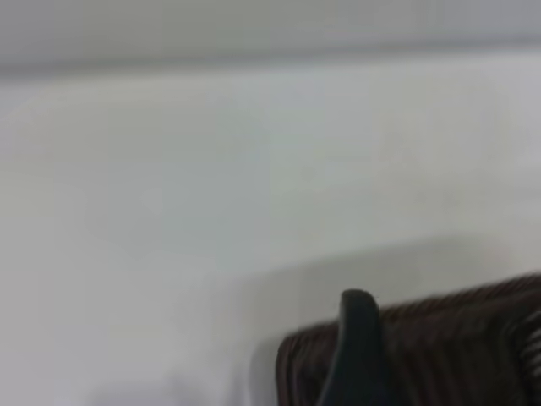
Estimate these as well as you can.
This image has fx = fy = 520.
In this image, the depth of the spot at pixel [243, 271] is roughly 53 cm.
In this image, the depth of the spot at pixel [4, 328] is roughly 48 cm.
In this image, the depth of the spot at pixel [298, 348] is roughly 41 cm.
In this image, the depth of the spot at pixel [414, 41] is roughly 64 cm.
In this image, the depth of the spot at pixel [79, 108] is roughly 57 cm.
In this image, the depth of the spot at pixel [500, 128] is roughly 65 cm.
